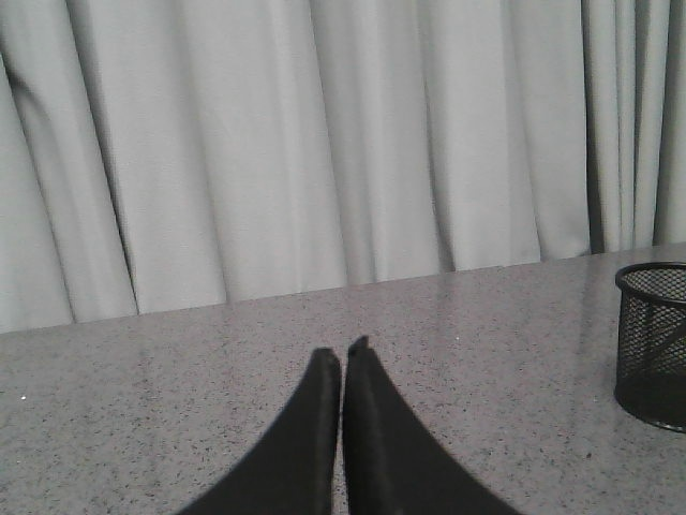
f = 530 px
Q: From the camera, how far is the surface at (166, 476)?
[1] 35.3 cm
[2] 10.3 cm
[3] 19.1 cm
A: 1
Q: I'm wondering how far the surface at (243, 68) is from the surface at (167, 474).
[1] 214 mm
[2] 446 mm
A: 2
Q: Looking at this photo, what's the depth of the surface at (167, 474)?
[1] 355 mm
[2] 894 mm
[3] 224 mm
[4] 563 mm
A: 1
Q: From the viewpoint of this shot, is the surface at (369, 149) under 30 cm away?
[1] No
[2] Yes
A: 1
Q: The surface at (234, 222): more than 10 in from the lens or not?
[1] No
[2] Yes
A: 2
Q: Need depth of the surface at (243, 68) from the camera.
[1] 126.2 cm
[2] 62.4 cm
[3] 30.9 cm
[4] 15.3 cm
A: 2
